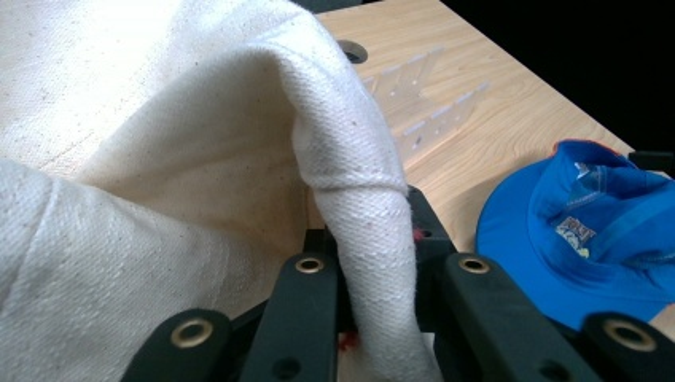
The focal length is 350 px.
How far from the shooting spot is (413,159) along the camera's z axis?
0.362 meters

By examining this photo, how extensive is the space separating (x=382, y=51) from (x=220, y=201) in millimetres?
391

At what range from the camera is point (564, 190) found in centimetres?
33.0

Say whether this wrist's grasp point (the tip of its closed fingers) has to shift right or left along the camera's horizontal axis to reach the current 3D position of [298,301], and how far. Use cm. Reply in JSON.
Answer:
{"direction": "left", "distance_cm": 1.8}

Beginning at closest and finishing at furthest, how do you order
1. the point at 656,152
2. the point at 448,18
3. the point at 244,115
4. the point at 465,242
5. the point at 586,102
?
the point at 244,115 → the point at 465,242 → the point at 656,152 → the point at 448,18 → the point at 586,102

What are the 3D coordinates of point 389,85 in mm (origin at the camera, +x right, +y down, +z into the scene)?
(54, -107, 350)

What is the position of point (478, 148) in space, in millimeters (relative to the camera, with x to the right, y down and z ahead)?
(164, -48, 395)

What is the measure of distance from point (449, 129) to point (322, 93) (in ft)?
1.108

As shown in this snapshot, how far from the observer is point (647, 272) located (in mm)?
295

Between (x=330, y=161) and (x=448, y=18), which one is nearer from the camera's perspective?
(x=330, y=161)

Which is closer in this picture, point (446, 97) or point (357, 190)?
point (357, 190)

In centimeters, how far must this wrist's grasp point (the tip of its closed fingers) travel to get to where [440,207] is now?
23.8

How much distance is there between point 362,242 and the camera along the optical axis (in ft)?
0.240

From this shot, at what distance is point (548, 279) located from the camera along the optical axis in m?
0.307

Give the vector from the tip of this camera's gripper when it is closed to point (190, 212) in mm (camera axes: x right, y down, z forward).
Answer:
(-72, 3, 31)

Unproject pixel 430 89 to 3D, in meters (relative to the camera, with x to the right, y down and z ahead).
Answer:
(0.120, -0.128, 0.438)

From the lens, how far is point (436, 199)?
33.8 cm

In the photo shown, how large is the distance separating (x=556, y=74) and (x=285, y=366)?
870 mm

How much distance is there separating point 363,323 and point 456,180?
31.1 centimetres

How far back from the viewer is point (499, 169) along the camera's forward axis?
384 millimetres

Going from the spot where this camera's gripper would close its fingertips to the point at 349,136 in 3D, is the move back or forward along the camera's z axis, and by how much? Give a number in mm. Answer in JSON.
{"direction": "back", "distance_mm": 39}

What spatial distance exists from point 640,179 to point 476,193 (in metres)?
0.160

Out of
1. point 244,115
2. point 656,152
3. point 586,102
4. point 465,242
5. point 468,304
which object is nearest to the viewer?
point 468,304

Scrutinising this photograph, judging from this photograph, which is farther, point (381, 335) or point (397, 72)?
point (397, 72)

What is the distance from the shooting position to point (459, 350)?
0.214ft

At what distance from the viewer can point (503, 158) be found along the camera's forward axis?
15.60 inches

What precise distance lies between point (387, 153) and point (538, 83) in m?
0.537
